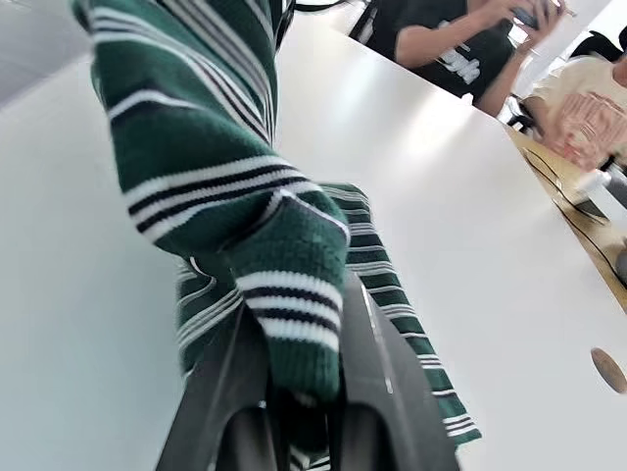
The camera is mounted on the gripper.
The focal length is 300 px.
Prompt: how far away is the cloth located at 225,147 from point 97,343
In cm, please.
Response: around 14 centimetres

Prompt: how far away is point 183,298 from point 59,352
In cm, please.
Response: around 6 centimetres

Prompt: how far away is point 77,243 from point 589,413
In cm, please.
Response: around 39 centimetres

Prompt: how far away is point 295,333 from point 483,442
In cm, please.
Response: around 20 centimetres

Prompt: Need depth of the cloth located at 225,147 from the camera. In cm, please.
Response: around 6 centimetres

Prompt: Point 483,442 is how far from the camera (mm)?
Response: around 189 millimetres

